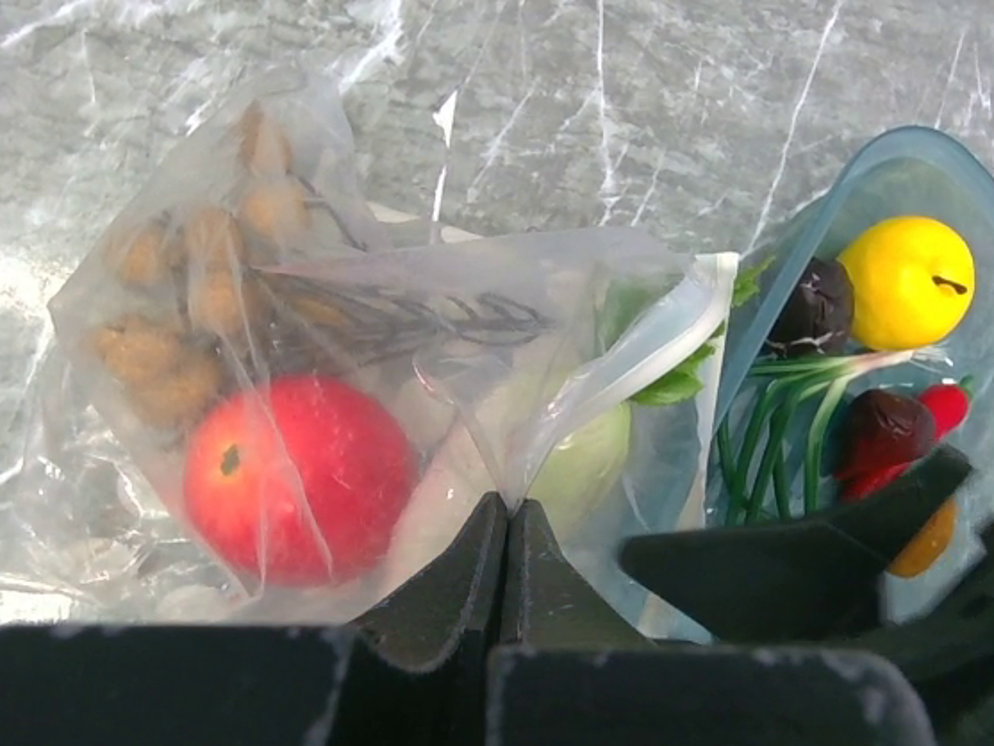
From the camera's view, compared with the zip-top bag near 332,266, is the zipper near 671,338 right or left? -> Right
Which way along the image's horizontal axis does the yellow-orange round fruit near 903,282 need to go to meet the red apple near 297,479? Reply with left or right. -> Left
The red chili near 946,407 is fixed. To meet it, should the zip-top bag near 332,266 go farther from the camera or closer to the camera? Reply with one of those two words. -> Farther
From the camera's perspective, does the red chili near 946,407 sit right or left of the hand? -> Right
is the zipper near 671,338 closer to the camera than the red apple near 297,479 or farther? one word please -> Closer
